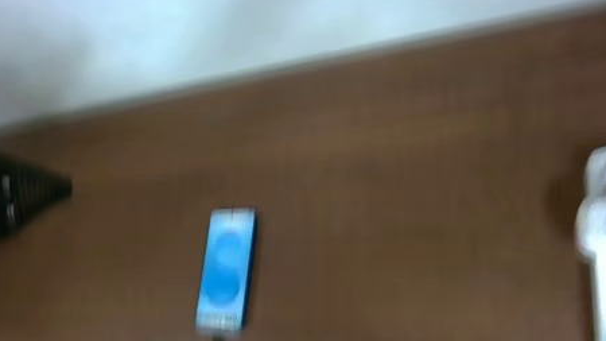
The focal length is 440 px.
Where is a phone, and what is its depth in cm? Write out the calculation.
Position in the image: (225, 276)
Edges: (219, 333), (232, 210)
Apparent size = sqrt((232 - 219)^2 + (333 - 210)^2) = 124 px
Physical size ≈ 16.7 cm
Depth = focal length * physical size / apparent size = 440 * 16.7 / 124 = 59.3 cm
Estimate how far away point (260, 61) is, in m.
0.648
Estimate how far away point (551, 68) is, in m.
0.496
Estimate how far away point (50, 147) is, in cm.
84.0
